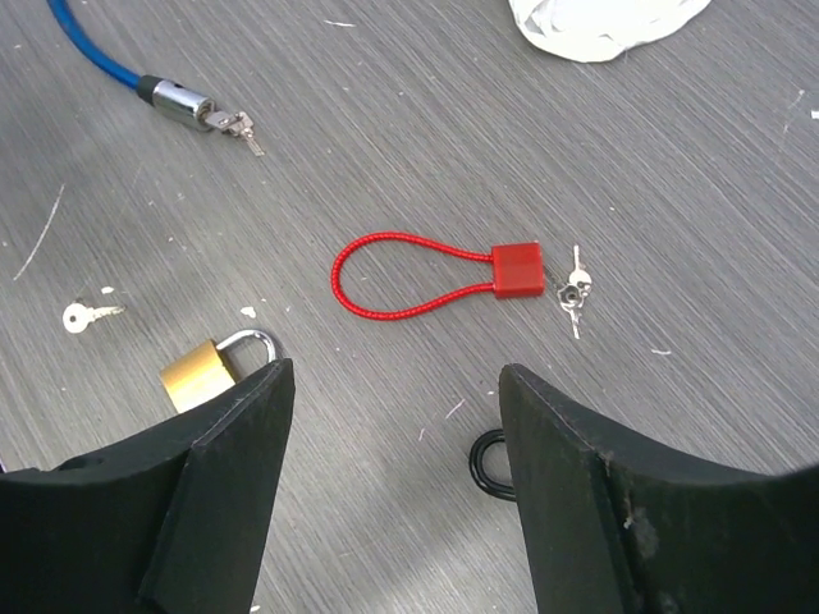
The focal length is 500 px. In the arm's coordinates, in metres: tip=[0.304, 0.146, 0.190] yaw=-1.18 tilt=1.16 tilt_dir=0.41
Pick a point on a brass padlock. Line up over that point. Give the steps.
Brass padlock: at (200, 376)
Where the gripper would land: (408, 419)
Error right in the image: about -0.131 m
Error up in the image: about 0.025 m
Image right, in the arm's axes = (cos(yaw), sin(yaw)) = (cos(-1.18), sin(-1.18)) = (0.381, -0.925)
Image up, in the arm's axes = (-sin(yaw), cos(yaw)) = (0.925, 0.381)
Move = error right * image right + error up * image up = -0.131 * (0.381, -0.925) + 0.025 * (0.925, 0.381) = (-0.027, 0.131) m
Goal = tip + move = (0.304, 0.146) + (-0.027, 0.131) = (0.277, 0.277) m
Distance to move = sqrt((-0.027)^2 + 0.131^2) = 0.134 m
Already lined up (within 0.02 m)? 0.134 >= 0.02, so no
